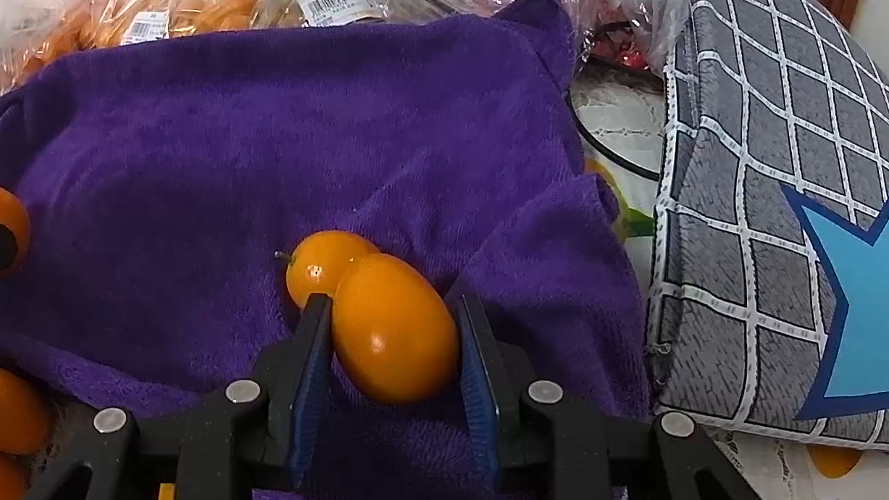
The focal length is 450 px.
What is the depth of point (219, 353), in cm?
13.9
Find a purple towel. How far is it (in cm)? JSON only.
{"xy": [161, 170], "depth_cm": 20.9}
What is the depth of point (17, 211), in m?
0.142
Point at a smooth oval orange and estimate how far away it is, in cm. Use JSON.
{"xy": [322, 259], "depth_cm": 13.5}
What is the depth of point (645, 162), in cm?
20.2
